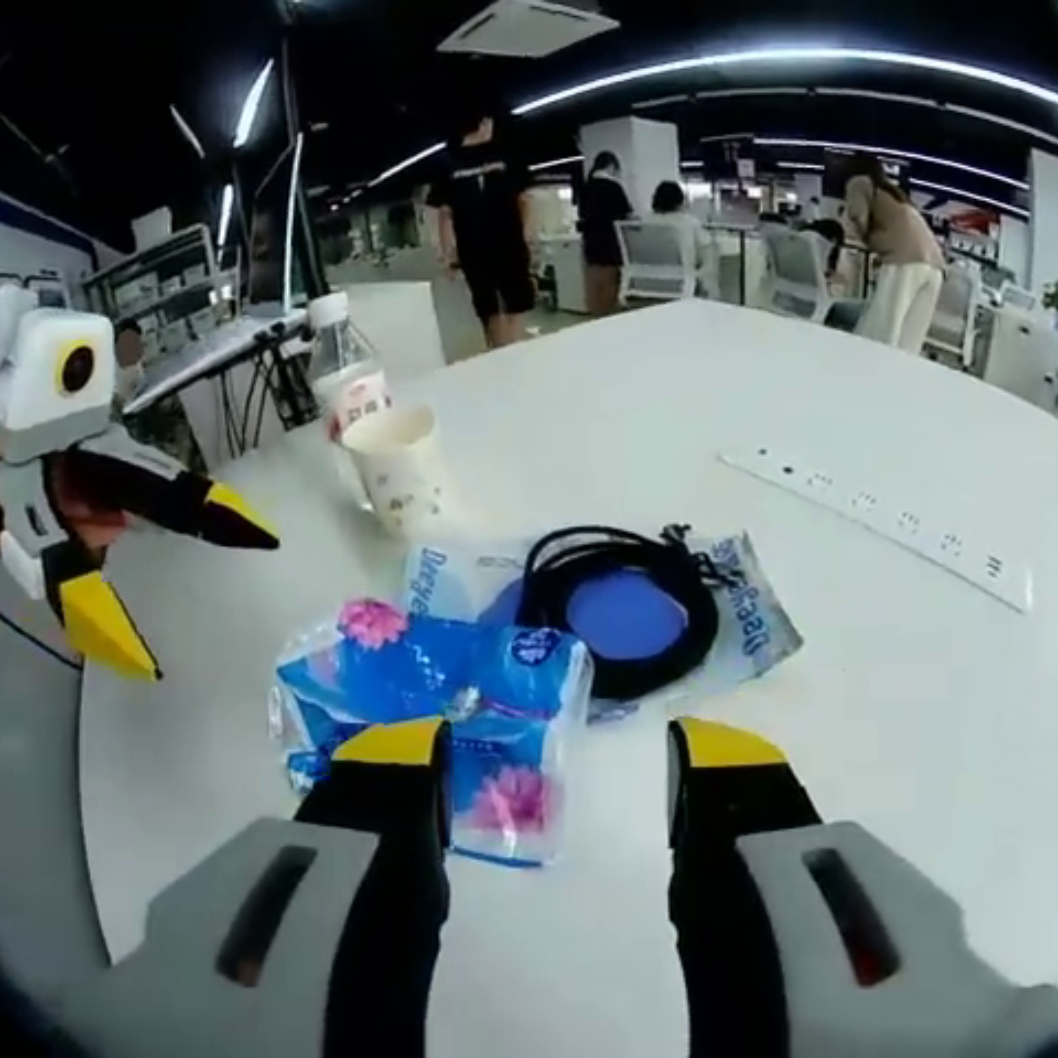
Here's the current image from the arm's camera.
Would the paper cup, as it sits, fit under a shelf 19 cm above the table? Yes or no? yes
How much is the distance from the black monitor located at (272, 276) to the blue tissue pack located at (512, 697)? 61.9 cm
